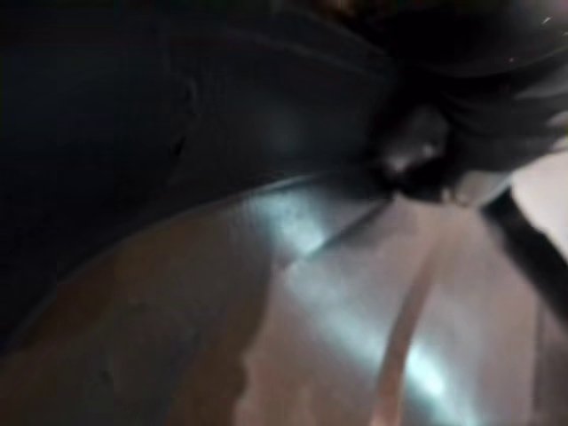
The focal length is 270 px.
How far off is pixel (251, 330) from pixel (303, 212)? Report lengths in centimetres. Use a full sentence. A straight line from pixel (303, 212) to pixel (251, 330) would be 3.9 centimetres long.
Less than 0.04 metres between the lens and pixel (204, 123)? No.
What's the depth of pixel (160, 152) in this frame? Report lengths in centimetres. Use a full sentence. Along the camera's viewing axis, pixel (160, 152) is 5.8 centimetres out.
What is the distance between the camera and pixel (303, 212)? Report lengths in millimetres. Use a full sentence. The camera is separated from pixel (303, 212) by 88 millimetres.
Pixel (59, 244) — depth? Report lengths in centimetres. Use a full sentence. Pixel (59, 244) is at a depth of 5.1 centimetres.
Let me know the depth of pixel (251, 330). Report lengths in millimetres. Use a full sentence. From where the picture was taken, pixel (251, 330) is about 76 millimetres away.
